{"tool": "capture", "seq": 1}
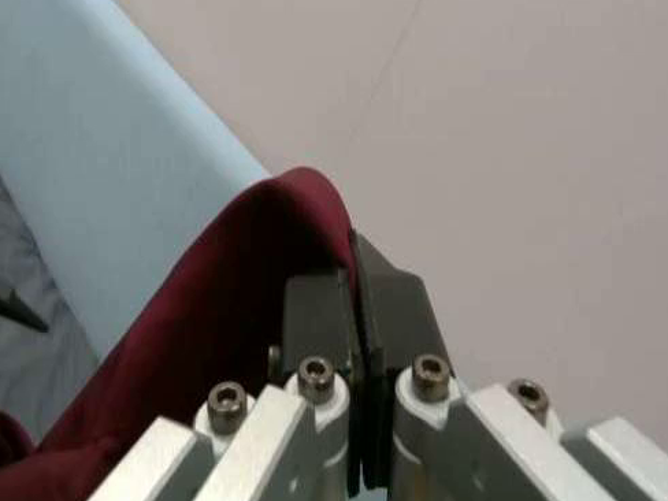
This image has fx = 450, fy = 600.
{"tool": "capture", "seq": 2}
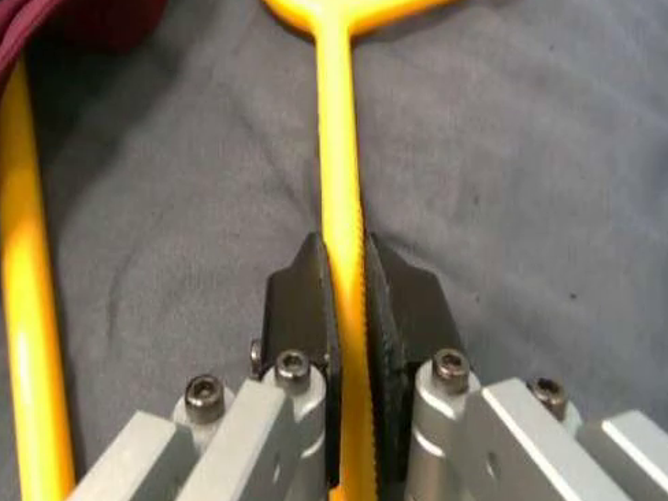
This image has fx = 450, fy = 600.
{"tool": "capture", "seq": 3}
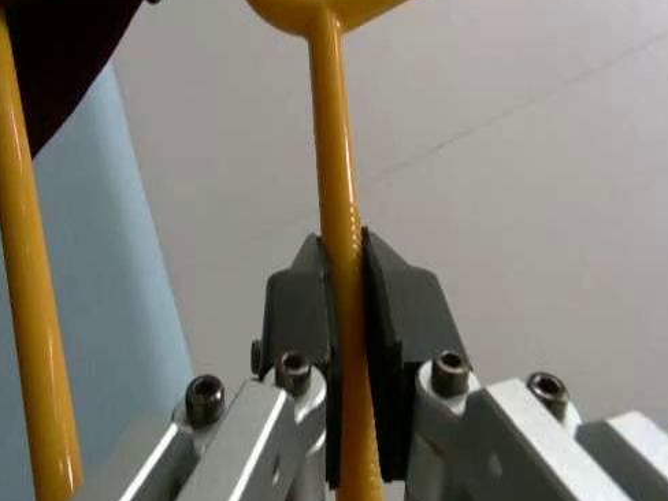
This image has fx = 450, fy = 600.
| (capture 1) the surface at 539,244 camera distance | 0.684 m |
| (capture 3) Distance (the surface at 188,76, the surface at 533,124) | 0.685 m |
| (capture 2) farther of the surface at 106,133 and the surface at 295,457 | the surface at 106,133 |
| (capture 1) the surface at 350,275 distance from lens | 0.119 m |
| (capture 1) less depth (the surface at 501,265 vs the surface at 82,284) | the surface at 501,265 |
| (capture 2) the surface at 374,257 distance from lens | 0.119 m |
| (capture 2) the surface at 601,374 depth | 0.132 m |
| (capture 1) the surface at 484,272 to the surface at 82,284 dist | 0.735 m |
